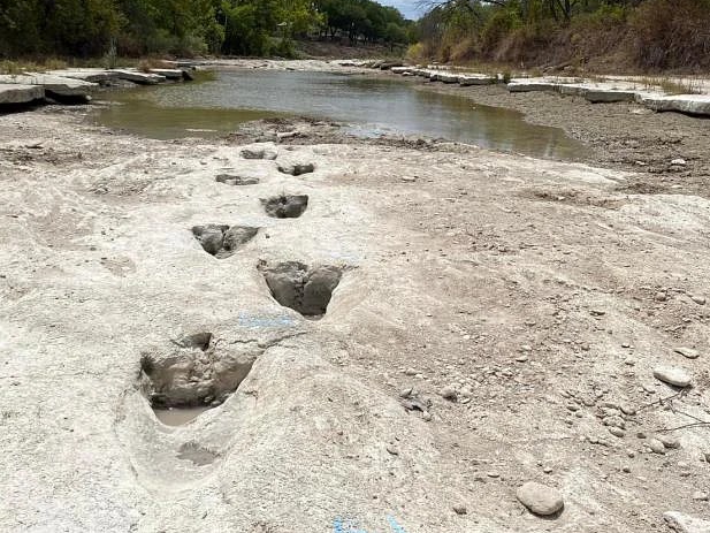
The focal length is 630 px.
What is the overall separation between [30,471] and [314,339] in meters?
1.32

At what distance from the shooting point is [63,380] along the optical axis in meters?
2.40

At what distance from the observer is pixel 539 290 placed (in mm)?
3601

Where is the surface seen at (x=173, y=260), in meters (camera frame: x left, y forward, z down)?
(1.06, 3.60, -0.03)

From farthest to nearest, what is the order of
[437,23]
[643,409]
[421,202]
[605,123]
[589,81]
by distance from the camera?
1. [437,23]
2. [589,81]
3. [605,123]
4. [421,202]
5. [643,409]

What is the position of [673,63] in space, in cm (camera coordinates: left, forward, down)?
(-825, 1721, -525)

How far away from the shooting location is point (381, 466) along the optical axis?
81.2 inches

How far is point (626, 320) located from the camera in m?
3.29

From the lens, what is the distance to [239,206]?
4735mm

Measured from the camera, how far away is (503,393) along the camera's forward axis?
2.69 meters

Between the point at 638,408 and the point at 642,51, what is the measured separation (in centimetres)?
1801

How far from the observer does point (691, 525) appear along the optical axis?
77.9 inches

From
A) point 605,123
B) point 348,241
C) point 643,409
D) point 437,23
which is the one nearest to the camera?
point 643,409

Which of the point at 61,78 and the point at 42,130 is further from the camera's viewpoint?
the point at 61,78

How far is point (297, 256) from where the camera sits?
12.5 feet

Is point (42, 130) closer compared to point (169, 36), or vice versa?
point (42, 130)

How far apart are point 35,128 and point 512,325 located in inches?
286

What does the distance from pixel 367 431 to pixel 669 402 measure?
1315mm

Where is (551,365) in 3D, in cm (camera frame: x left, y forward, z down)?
(-88, 289, 45)

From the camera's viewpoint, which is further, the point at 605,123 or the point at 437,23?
the point at 437,23

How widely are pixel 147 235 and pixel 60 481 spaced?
2.36 metres

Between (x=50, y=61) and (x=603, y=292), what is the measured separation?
18125mm

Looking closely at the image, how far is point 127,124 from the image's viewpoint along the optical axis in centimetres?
933
